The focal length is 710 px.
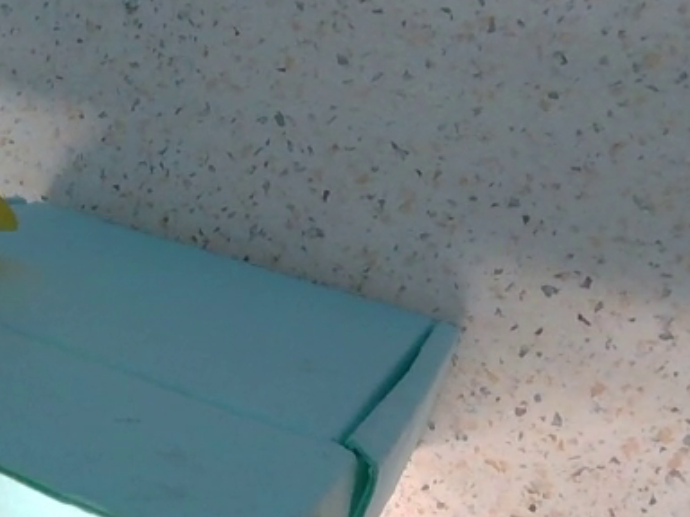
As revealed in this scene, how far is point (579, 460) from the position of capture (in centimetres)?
19.6

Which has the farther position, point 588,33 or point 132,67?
point 132,67

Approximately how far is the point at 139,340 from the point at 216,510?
5.5 cm

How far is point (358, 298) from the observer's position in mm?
206

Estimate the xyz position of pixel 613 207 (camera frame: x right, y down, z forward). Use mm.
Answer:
(73, -14, 198)

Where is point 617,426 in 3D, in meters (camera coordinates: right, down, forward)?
(0.073, 0.046, 0.194)

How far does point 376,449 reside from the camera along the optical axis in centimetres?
11.1

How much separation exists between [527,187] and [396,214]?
0.125 ft

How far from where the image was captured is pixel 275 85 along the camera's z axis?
0.748ft

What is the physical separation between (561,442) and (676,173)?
0.08 m

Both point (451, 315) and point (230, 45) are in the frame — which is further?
point (230, 45)

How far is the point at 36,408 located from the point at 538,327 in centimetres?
14.3

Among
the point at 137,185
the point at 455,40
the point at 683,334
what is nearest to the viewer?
the point at 683,334

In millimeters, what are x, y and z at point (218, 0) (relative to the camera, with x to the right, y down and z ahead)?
(-42, -86, 235)

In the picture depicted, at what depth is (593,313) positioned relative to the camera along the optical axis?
198 mm

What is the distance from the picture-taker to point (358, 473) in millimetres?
106

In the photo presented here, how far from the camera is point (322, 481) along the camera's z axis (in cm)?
9.4

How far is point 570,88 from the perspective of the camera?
0.668ft

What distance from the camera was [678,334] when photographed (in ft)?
0.63

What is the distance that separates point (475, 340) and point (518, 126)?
0.06 m

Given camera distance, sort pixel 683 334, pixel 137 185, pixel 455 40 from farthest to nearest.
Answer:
pixel 137 185 > pixel 455 40 > pixel 683 334

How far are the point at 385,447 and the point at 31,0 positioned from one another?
0.23 metres

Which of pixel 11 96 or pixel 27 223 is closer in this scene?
pixel 27 223
